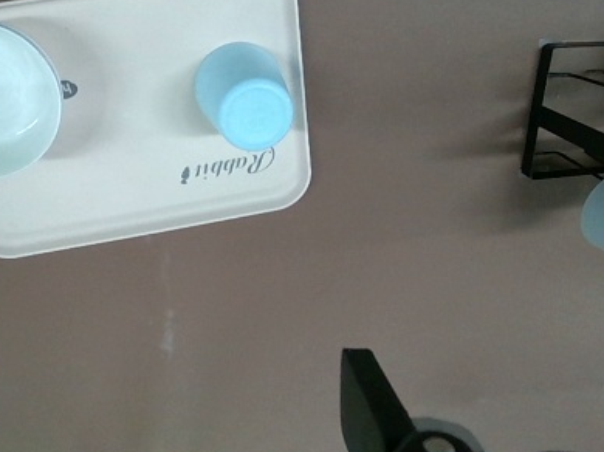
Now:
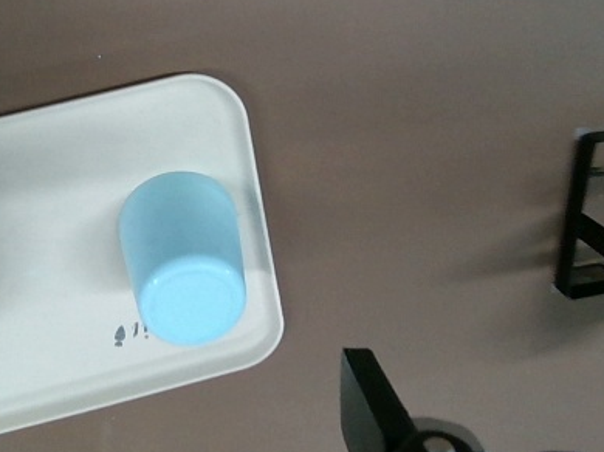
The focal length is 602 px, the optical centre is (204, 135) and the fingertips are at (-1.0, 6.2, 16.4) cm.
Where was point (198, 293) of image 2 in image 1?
[261, 106]
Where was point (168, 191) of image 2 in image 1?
[236, 50]
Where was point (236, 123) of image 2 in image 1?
[287, 5]
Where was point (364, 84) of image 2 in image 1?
out of view
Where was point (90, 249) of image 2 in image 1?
[172, 98]
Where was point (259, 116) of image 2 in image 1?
[304, 4]
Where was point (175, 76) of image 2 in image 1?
out of view
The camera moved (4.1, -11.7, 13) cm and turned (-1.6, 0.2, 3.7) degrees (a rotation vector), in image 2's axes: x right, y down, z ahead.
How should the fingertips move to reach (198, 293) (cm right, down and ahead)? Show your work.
In image 1: (261, 106)
Lens distortion: small
With the camera's turn undone = (261, 106) rotated by (1.6, -0.2, -3.7) degrees = (256, 86)
Parallax in y = 86 - 293 = -207 px
Pixels from centre = 86 - 135 = -49 px
Depth = (focal length * move down - pixels from centre * move ahead) / parallax = (602 * (-11.7) - (-49) * 13) / (-207) = (-7043.4 - (-637)) / (-207) = -6406.4 / (-207) = 30.9 cm
Right of the camera = (x - centre x) * depth / focal length = (198 - 204) * 30.9 / 602 = -0.3 cm
Down from the camera = (y - centre y) * depth / focal length = (293 - 135) * 30.9 / 602 = 8.1 cm
Offset = (right, down, depth) - fingertips = (-0.3, 8.1, 30.9) - (-1.0, 6.2, 16.4) = (0.7, 1.9, 14.5) cm
Between the fingers? no
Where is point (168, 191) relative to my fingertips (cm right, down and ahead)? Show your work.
In image 1: (236, 50)
Lens distortion: small
With the camera's turn undone = (236, 50) rotated by (1.6, -0.2, -3.7) degrees = (228, 31)
Parallax in y = 31 - 191 = -160 px
Pixels from centre = 31 - 135 = -104 px
Depth = (focal length * move down - pixels from centre * move ahead) / parallax = (602 * (-11.7) - (-104) * 13) / (-160) = (-7043.4 - (-1352)) / (-160) = -5691.4 / (-160) = 35.6 cm
Right of the camera = (x - centre x) * depth / focal length = (168 - 204) * 35.6 / 602 = -2.1 cm
Down from the camera = (y - centre y) * depth / focal length = (191 - 135) * 35.6 / 602 = 3.3 cm
Offset = (right, down, depth) - fingertips = (-2.1, 3.3, 35.6) - (-1.0, 6.2, 16.4) = (-1.1, -2.9, 19.2) cm
Between the fingers? no
